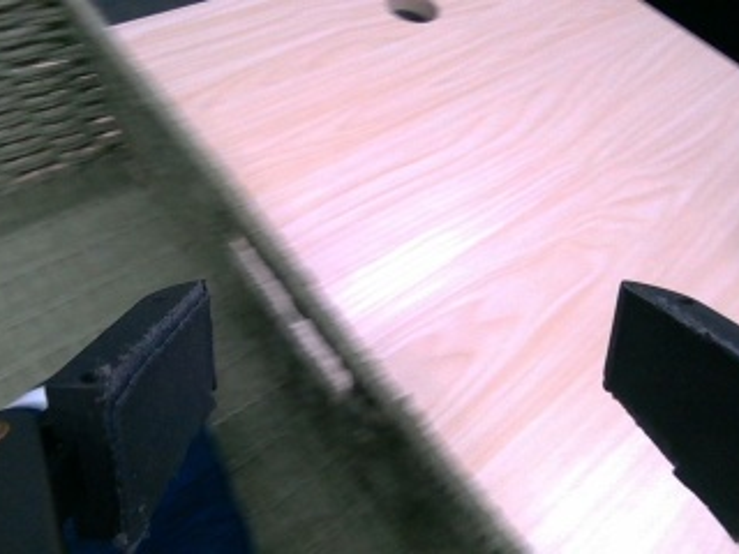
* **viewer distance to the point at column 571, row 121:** 41.5 cm.
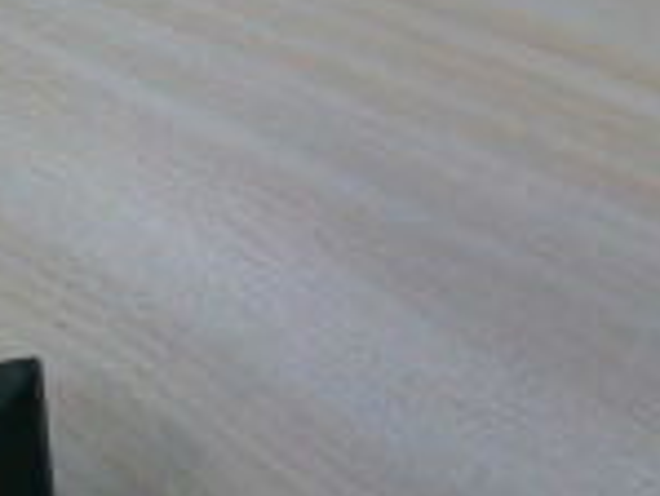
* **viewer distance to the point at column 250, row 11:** 13.9 cm.
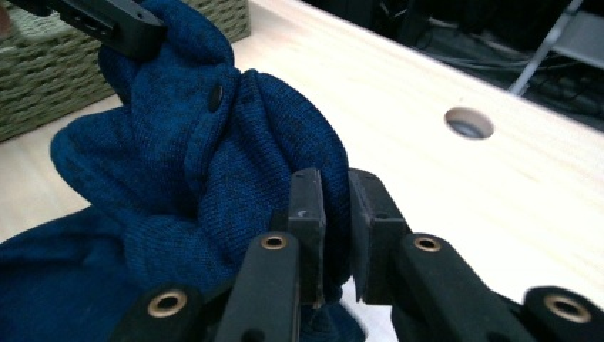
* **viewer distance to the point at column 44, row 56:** 26.6 cm.
